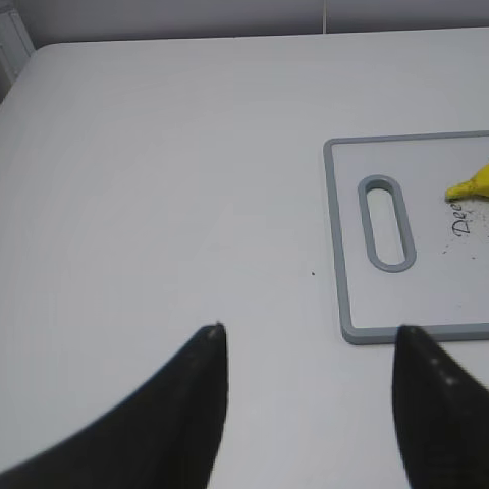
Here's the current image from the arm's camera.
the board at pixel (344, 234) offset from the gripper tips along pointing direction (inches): 11.8
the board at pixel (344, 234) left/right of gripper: right
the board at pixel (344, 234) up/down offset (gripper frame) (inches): down 3.2
